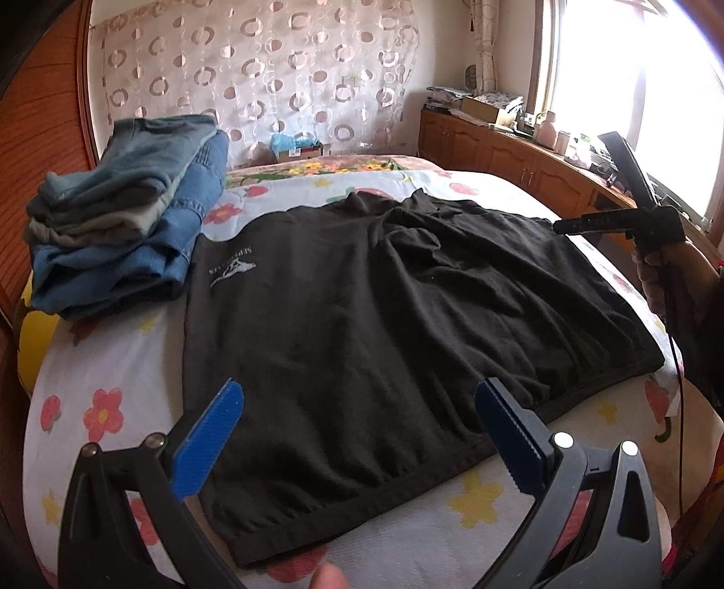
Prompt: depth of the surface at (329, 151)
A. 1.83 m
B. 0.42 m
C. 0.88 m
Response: A

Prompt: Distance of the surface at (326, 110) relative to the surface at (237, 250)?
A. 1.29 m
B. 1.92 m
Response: B

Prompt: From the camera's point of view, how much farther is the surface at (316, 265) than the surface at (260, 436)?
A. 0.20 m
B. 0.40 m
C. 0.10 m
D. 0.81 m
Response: C

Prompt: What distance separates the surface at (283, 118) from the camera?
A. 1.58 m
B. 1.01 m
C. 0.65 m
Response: A

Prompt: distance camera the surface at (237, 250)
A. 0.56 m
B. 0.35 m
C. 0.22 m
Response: C

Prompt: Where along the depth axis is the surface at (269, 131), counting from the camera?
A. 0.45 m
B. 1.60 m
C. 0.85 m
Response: B

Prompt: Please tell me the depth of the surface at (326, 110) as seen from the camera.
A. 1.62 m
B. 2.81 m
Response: A

